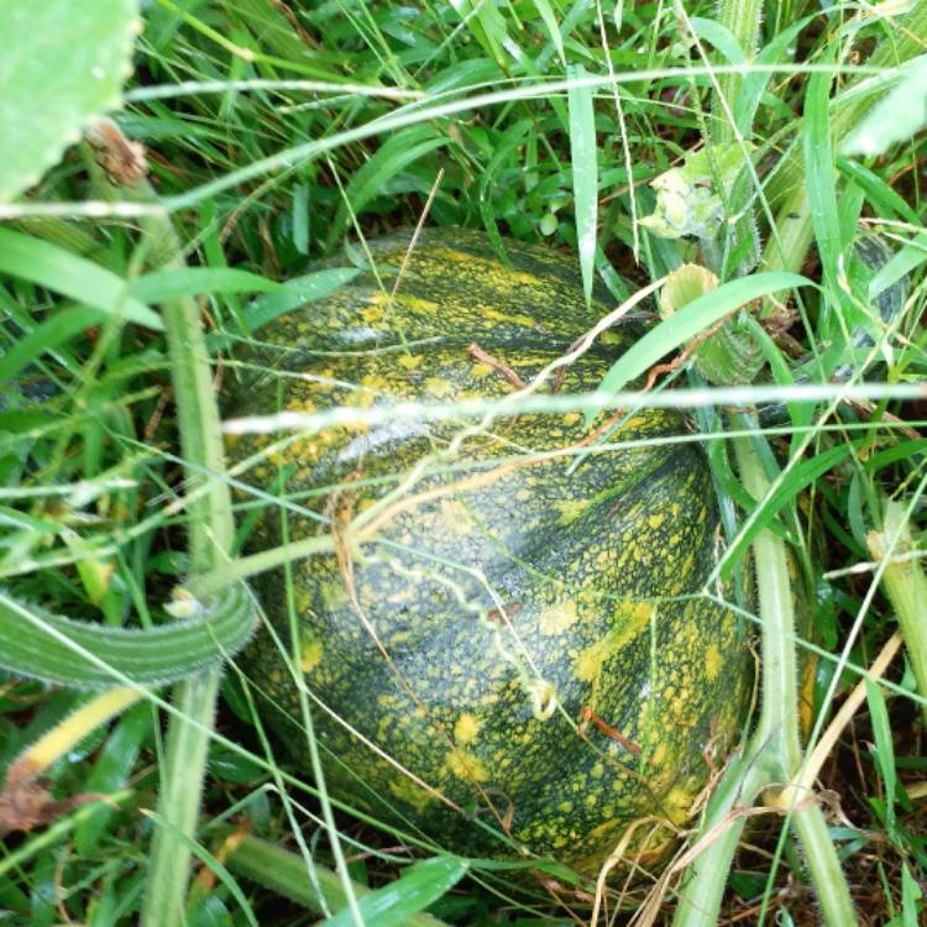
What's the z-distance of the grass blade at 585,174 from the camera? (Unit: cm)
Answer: 64.3 cm
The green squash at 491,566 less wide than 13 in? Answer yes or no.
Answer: yes
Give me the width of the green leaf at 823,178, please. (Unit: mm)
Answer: 10 mm
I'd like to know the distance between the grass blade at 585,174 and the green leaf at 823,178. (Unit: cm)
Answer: 8.8 cm
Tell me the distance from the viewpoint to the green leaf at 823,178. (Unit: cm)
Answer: 62.1 cm
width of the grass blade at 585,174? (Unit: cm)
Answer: 0.8 cm
